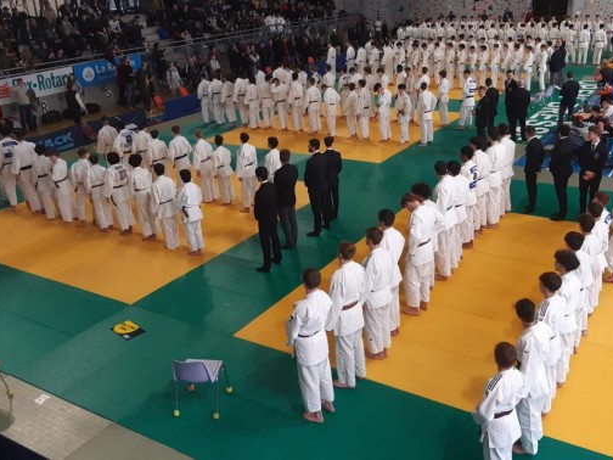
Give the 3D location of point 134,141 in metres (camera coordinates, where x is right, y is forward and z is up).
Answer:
(-3.92, 14.17, 2.02)

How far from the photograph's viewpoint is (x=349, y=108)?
16505 mm

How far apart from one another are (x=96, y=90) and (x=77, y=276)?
43.6ft

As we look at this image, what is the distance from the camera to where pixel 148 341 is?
28.7ft

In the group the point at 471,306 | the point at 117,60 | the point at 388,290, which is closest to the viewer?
the point at 388,290

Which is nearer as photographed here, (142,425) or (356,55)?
(142,425)

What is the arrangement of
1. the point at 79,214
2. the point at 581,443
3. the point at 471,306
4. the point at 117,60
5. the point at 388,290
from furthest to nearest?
the point at 117,60 → the point at 79,214 → the point at 471,306 → the point at 388,290 → the point at 581,443

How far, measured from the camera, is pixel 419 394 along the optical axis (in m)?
7.13

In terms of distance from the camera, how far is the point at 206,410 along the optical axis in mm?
7255

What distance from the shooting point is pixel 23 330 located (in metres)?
9.38

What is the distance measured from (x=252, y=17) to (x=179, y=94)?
8149mm

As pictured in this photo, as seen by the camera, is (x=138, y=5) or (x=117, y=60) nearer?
(x=117, y=60)

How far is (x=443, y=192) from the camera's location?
875 cm

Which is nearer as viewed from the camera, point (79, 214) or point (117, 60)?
point (79, 214)

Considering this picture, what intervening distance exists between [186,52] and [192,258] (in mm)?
16037

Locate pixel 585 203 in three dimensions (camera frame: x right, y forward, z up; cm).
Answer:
(537, 1136, 50)

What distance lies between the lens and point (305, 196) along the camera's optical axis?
529 inches

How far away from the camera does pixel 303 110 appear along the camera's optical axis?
17982 millimetres

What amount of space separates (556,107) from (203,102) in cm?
1134

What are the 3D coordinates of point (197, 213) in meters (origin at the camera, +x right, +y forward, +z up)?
(-1.86, 10.57, 0.28)

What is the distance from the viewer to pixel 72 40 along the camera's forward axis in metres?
22.3

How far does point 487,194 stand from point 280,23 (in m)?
20.7

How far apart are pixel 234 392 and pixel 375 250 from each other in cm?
246
